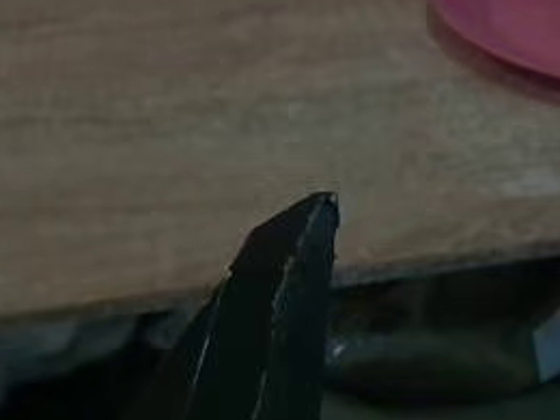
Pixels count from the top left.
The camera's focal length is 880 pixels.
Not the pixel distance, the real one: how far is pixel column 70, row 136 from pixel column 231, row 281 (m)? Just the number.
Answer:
0.32
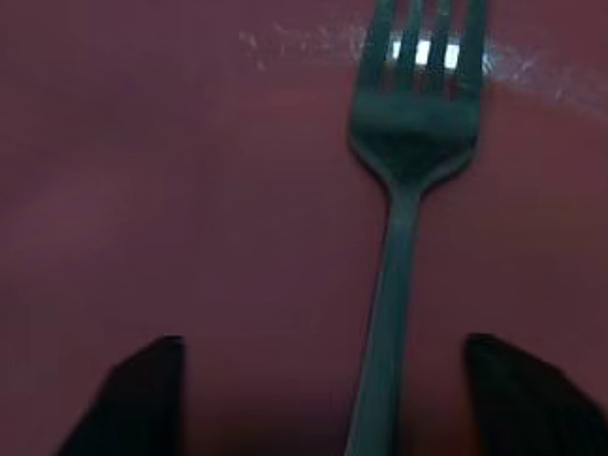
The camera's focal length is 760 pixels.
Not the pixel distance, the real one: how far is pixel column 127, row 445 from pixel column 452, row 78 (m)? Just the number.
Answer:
0.09
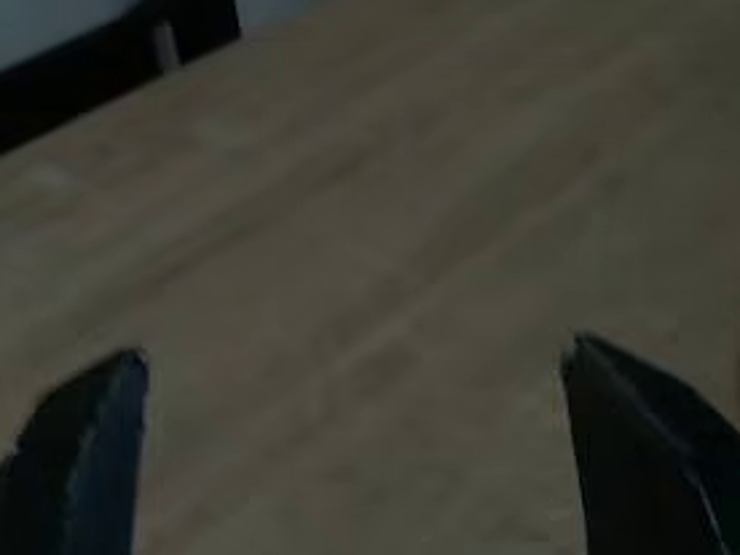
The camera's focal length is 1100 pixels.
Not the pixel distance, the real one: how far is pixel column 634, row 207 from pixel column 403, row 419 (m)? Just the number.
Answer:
0.15
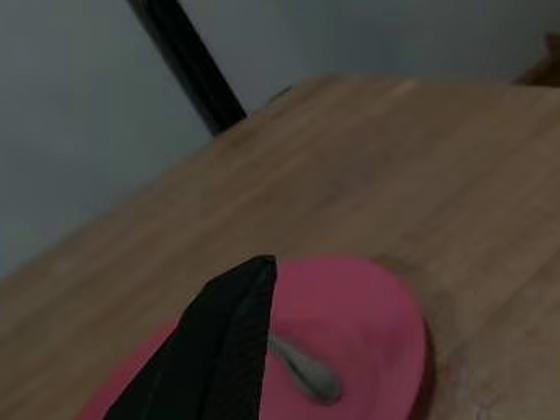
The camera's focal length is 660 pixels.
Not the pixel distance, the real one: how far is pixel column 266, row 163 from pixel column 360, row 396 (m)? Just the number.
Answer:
0.37
